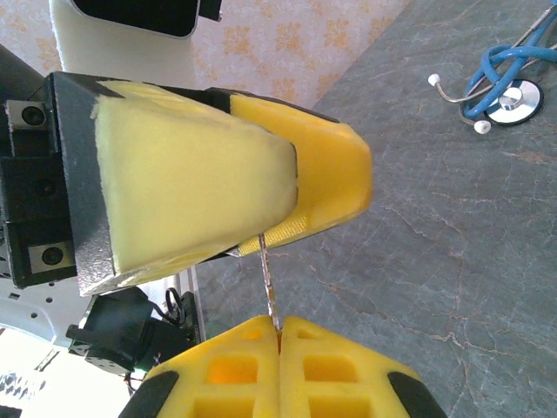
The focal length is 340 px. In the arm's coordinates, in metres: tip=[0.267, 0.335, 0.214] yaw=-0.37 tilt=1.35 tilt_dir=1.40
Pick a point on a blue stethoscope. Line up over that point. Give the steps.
Blue stethoscope: pixel (511, 100)
Going straight down, the gripper lands at: (283, 334)
Error right in the picture ≈ 0.123 m
Error up in the picture ≈ 0.242 m
Picture right, in the arm's axes = (cos(yaw), sin(yaw)) = (cos(-0.37), sin(-0.37)) = (0.932, -0.362)
Picture up, in the arm's axes = (-sin(yaw), cos(yaw)) = (0.362, 0.932)
Move = error right · picture right + error up · picture up = 0.123 · (0.932, -0.362) + 0.242 · (0.362, 0.932) = (0.202, 0.181) m
New position = tip + move = (0.267, 0.335) + (0.202, 0.181) = (0.469, 0.516) m
Length of the move = √(0.202² + 0.181²) = 0.271 m
Already lined up (within 0.02 m)? 0.271 ≥ 0.02, so no
